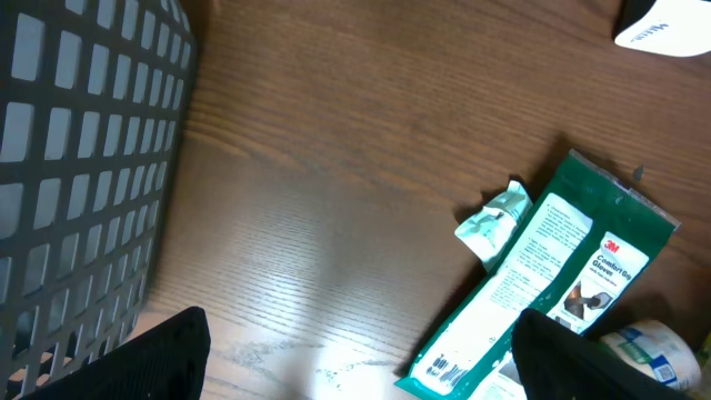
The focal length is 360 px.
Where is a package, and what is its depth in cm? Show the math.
Pixel: (484, 232)
Endpoints: (472, 250), (529, 200)
Size in pixels = √((529 - 472)² + (250 - 200)²) = 76 px
True size ≈ 7.4 cm
Depth = focal length · true size / size in pixels = 360 · 7.4 / 76 = 35.1 cm
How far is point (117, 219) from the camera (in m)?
0.258
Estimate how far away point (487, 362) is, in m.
0.374
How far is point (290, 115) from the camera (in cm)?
36.4
